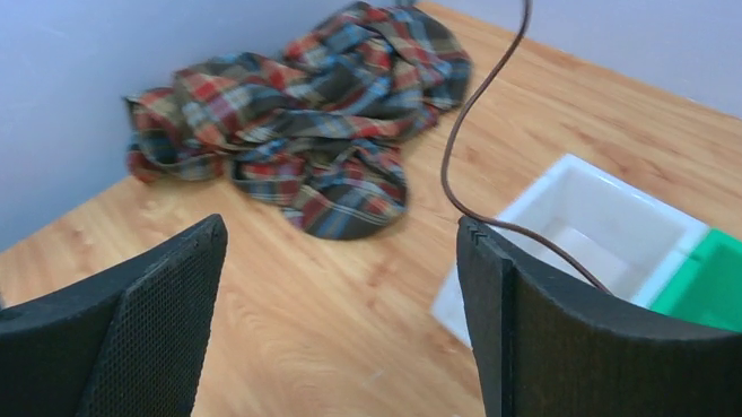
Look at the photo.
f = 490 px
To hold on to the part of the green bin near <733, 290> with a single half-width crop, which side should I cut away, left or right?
Left

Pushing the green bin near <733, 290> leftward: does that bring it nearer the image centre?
Yes

